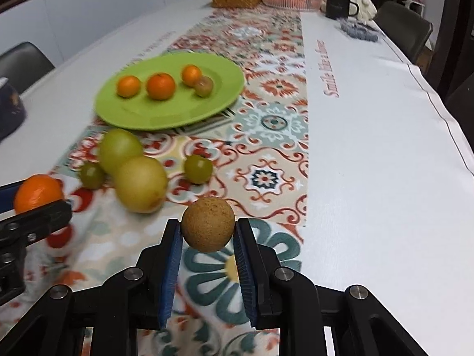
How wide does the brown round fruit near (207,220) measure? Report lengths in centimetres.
2.4 centimetres
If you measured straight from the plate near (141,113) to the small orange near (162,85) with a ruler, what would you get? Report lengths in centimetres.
4.7 centimetres
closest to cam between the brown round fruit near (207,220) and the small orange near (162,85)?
the brown round fruit
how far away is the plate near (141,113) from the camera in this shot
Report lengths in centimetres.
32.7 centimetres
